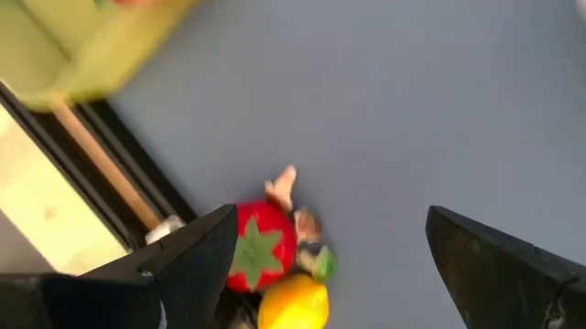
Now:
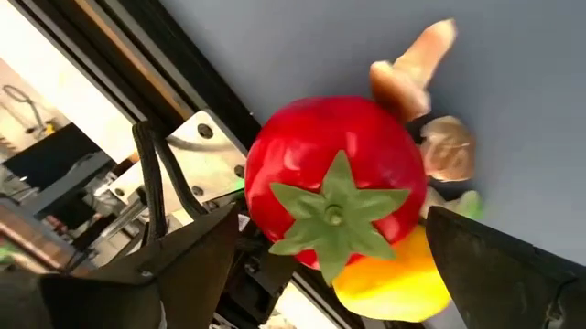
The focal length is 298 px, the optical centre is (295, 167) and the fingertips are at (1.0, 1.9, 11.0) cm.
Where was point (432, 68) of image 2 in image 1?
[290, 189]
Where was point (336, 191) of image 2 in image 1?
[251, 235]
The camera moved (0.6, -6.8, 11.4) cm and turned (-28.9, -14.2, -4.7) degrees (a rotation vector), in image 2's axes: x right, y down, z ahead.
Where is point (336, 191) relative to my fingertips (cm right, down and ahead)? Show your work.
In image 1: (251, 235)
Lens distortion: small
Corrected for the turn = (251, 235) rotated by (28.9, 14.2, 4.7) degrees = (328, 80)
Parallax in y = 80 - 191 = -111 px
Pixels from centre = 80 - 167 = -87 px
Depth = (focal length * move down - pixels from centre * move ahead) / parallax = (298 * (-6.8) - (-87) * 11.4) / (-111) = (-2026.4 - (-991.8)) / (-111) = -1034.6 / (-111) = 9.3 cm
Right of the camera = (x - centre x) * depth / focal length = (336 - 295) * 9.3 / 298 = 1.3 cm
Down from the camera = (y - centre y) * depth / focal length = (191 - 167) * 9.3 / 298 = 0.7 cm
From the fingertips = (right, down, depth) - fingertips = (1.3, 0.7, 9.3) - (1.0, 1.9, 11.0) = (0.3, -1.2, -1.7) cm
Between the fingers? maybe
